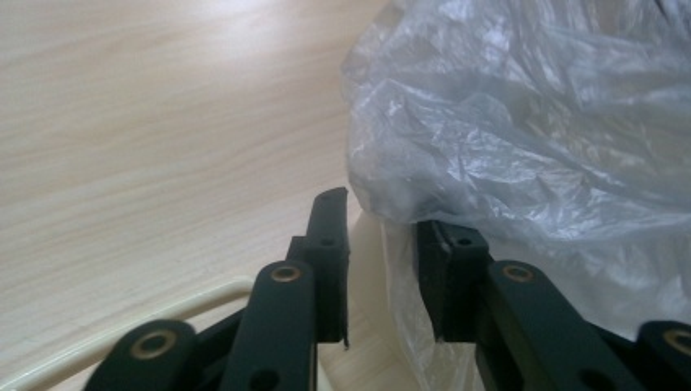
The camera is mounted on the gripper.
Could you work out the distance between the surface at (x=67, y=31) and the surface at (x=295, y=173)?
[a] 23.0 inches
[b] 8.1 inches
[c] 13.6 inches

b

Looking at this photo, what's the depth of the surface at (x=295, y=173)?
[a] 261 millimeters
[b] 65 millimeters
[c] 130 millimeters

a

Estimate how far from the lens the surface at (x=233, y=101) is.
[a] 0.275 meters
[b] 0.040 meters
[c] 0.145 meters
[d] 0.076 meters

a

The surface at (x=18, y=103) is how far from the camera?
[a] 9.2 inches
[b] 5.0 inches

a

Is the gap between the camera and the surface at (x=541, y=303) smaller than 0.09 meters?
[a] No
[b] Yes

b

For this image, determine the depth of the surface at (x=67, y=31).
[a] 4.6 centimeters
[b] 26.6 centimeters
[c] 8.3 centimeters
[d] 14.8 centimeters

b

